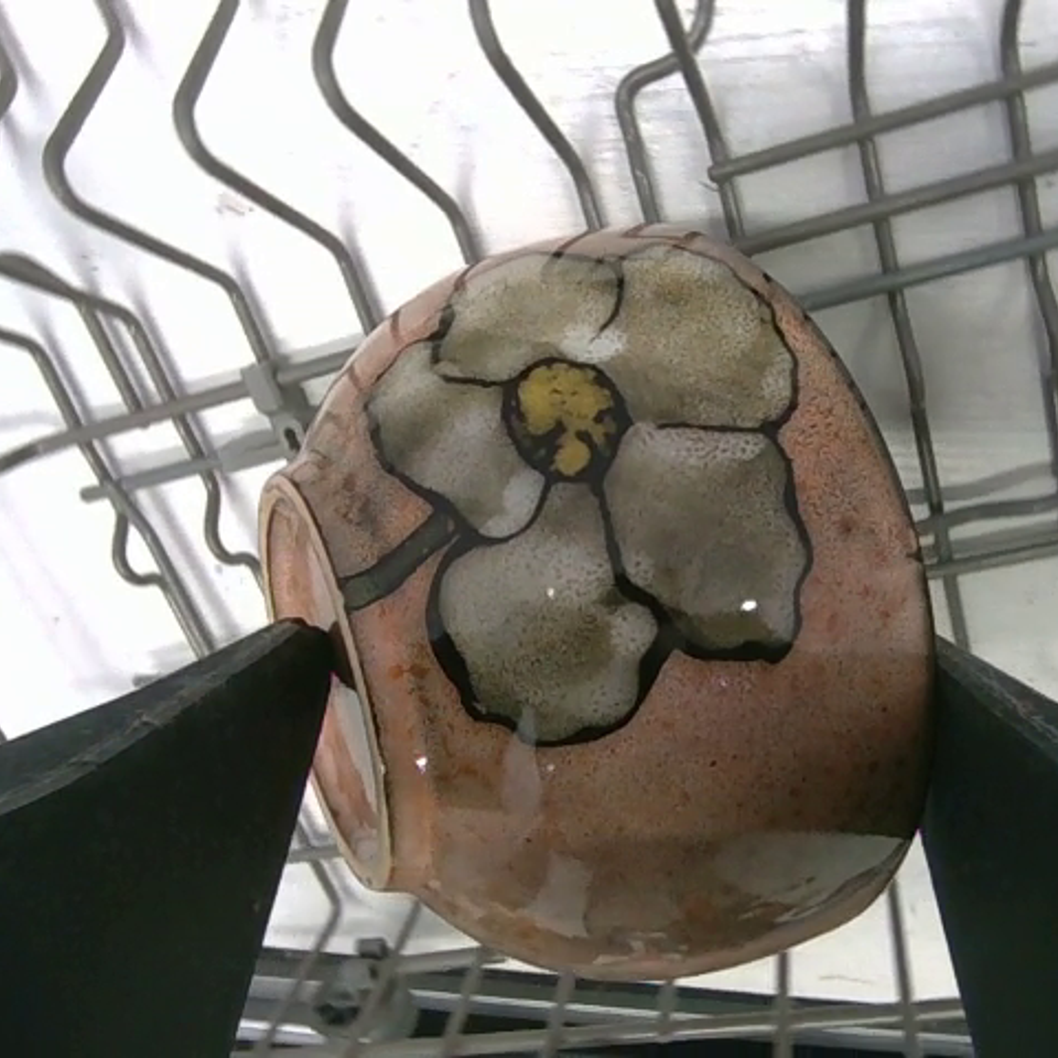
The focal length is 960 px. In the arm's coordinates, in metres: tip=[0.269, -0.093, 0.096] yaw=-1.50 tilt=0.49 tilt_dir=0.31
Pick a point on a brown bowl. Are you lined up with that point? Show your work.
Brown bowl: at (616, 596)
Going straight down, the gripper lands at: (607, 649)
Error right in the picture ≈ 0.007 m
Error up in the picture ≈ 0.025 m
Picture right, in the arm's axes = (cos(yaw), sin(yaw)) = (cos(-1.50), sin(-1.50)) = (0.071, -0.997)
Picture up, in the arm's axes = (-sin(yaw), cos(yaw)) = (0.997, 0.071)
Move = error right × picture right + error up × picture up = 0.007 × (0.071, -0.997) + 0.025 × (0.997, 0.071) = (0.025, -0.005) m
Goal = tip + move = (0.269, -0.093) + (0.025, -0.005) = (0.294, -0.098) m
Length of the move = √(0.025² + (-0.005)²) = 0.025 m
Lined up (within 0.02 m)? 0.025 ≥ 0.02, so no
